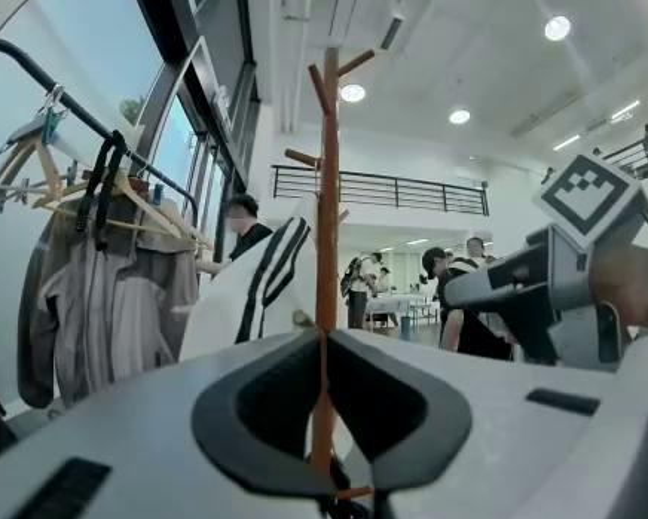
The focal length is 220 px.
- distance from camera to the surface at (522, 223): 4.63 metres.
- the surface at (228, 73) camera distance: 2.17 metres.
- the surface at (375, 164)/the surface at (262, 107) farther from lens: The surface at (375, 164).
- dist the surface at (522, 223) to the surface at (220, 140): 6.77 metres.
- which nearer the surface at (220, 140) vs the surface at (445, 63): The surface at (220, 140).
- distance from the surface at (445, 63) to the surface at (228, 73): 3.98 metres.
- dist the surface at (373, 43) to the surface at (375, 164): 2.69 metres.
